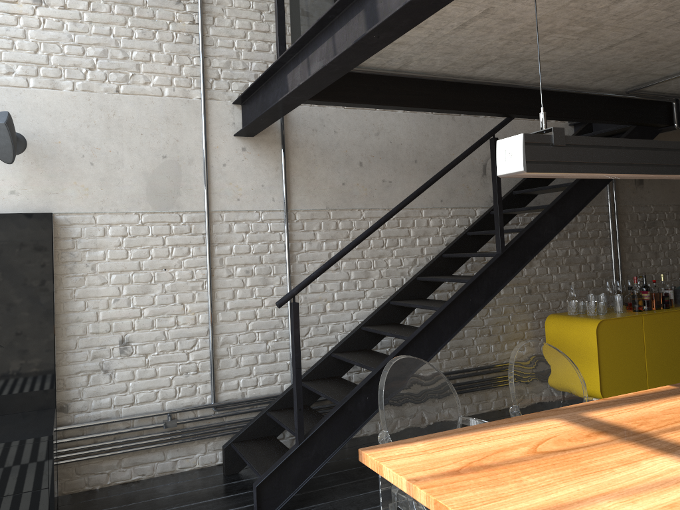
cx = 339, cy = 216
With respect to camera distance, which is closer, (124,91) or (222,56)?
(124,91)

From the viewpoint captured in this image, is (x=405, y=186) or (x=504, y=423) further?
(x=405, y=186)

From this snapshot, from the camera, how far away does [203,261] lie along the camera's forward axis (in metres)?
4.03

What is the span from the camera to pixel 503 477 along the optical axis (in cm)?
172

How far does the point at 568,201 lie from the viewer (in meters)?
4.24

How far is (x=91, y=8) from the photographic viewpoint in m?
3.84

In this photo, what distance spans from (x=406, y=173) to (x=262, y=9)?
167cm

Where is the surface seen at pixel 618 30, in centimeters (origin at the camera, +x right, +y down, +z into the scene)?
(143, -96, 301)

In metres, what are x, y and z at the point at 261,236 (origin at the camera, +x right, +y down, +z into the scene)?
(-0.56, 0.14, 4.21)

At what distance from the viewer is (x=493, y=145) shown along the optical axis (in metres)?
3.97

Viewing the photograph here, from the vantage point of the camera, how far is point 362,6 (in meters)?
2.46

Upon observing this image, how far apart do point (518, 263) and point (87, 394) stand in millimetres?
2923

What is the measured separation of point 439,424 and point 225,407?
1.99 metres

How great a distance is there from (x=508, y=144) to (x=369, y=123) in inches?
114

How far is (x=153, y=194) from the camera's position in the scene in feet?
12.9

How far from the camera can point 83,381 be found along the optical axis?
367 centimetres

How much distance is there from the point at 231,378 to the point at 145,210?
1.29m

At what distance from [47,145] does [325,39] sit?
2.00 m

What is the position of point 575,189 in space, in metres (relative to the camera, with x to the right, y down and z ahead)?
(1.71, -0.20, 4.27)

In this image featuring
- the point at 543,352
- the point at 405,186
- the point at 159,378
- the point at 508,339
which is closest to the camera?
the point at 543,352

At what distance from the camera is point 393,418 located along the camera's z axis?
2.38m

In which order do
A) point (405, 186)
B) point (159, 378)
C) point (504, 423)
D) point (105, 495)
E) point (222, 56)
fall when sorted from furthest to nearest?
point (405, 186)
point (222, 56)
point (159, 378)
point (105, 495)
point (504, 423)

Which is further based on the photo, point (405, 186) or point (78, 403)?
point (405, 186)
